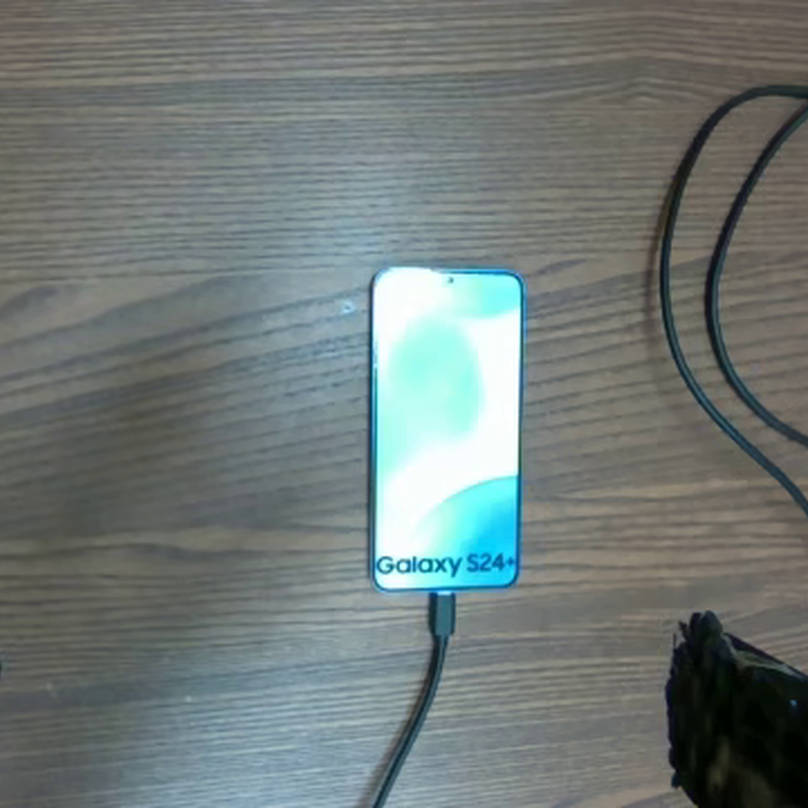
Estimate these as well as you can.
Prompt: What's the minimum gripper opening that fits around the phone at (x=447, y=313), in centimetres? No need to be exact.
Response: about 7 centimetres

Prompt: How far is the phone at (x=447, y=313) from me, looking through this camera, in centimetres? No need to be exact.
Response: about 36 centimetres

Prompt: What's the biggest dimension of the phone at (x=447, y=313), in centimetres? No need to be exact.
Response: about 16 centimetres

